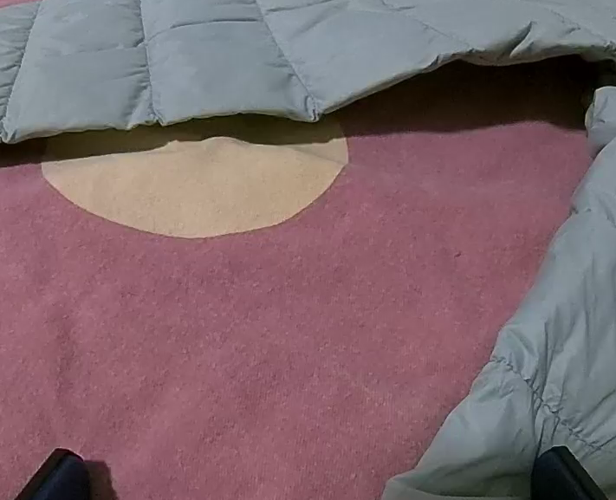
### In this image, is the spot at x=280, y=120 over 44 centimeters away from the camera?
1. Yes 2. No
2

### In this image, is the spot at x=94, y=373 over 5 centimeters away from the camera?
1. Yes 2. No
1

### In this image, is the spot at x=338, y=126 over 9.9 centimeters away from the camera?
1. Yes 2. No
1

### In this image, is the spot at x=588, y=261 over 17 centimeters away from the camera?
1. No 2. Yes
1

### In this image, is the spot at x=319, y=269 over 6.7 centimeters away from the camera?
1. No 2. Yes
2

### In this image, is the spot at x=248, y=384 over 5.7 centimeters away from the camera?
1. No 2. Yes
2

